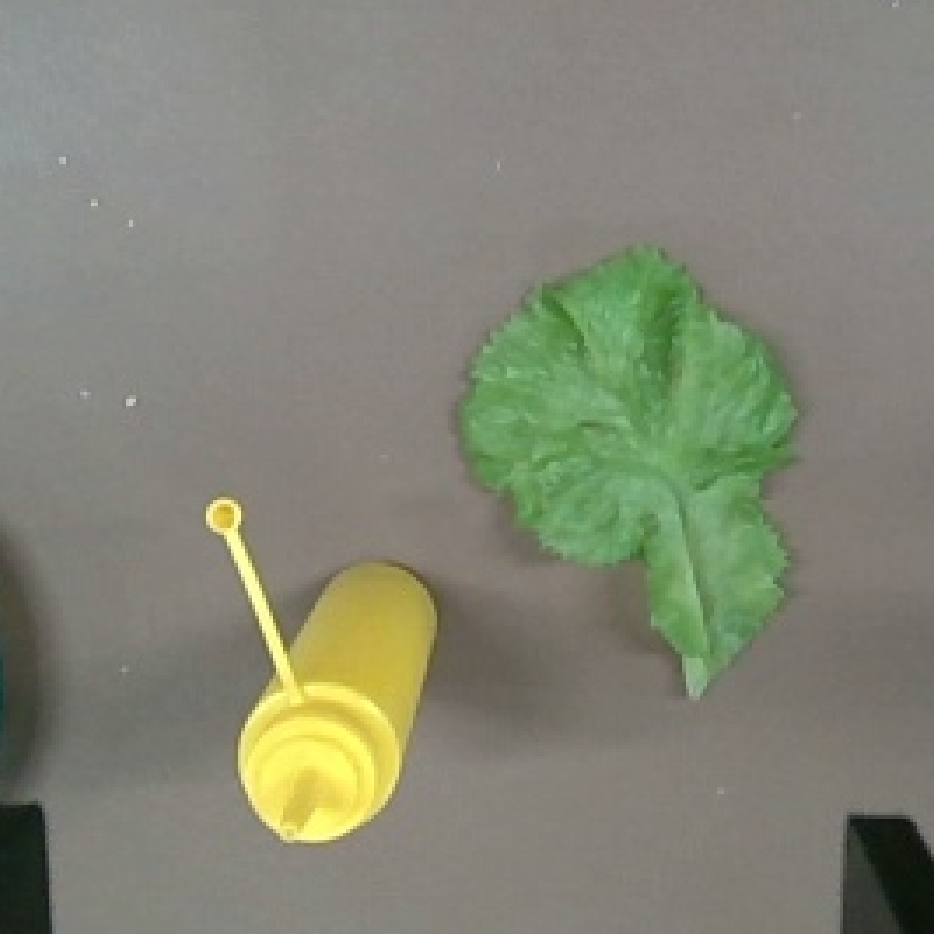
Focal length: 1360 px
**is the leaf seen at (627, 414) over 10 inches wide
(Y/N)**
N

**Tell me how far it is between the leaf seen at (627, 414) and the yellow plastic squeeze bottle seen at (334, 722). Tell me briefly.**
It comes to 7 inches.

